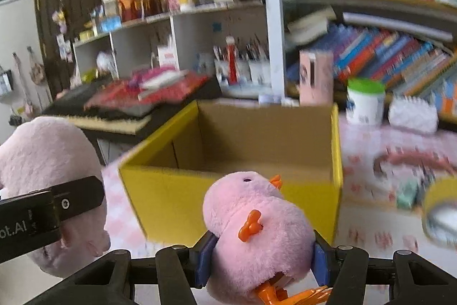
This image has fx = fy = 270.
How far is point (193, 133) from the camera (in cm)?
44.8
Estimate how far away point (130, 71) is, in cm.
112.5
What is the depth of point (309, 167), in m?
0.475
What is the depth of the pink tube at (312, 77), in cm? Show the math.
Physical size ≈ 8.2 cm
Opposite edges: (299, 77), (333, 77)
Apparent size = 333 − 299 = 34 px
Distance from the camera = focal length × physical size ÷ apparent size = 270 × 8.2 ÷ 34 = 65.1 cm
